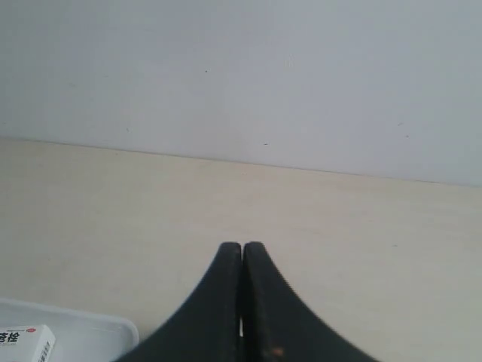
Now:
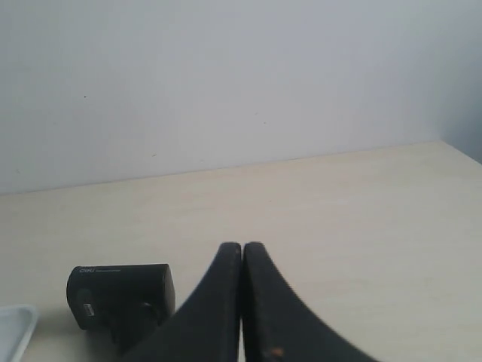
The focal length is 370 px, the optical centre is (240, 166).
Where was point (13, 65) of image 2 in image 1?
[137, 29]
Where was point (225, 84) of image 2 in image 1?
[370, 87]
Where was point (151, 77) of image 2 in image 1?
[282, 65]
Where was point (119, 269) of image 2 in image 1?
hidden
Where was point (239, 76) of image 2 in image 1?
[391, 81]
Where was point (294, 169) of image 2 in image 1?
[427, 199]
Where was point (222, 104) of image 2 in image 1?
[359, 108]
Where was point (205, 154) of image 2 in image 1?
[323, 155]
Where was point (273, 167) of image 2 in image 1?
[400, 188]
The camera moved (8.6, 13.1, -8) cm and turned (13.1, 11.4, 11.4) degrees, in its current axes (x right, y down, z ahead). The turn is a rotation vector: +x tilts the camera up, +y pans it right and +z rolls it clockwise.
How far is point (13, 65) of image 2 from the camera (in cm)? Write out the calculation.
Match in image 1: (137, 29)
Lens distortion: small
With the camera's turn undone = (137, 29) rotated by (-13.1, -11.4, -11.4) degrees = (42, 142)
Disparity in y = 142 − 65 = 77 px
Pixels from centre = 142 − 166 = -24 px
Depth = (focal length × move down − pixels from centre × move ahead) ÷ disparity = (370 × 13.1 − (-24) × (-8)) ÷ 77 = (4847 − 192) ÷ 77 = 4655 ÷ 77 = 60.5 cm
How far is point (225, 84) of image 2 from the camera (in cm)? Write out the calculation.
Match in image 1: (370, 87)
Lens distortion: small
With the camera's turn undone = (370, 87) rotated by (-13.1, -11.4, -11.4) degrees = (281, 159)
Disparity in y = 159 − 84 = 75 px
Pixels from centre = 159 − 166 = -7 px
Depth = (focal length × move down − pixels from centre × move ahead) ÷ disparity = (370 × 13.1 − (-7) × (-8)) ÷ 75 = (4847 − 56) ÷ 75 = 4791 ÷ 75 = 63.9 cm
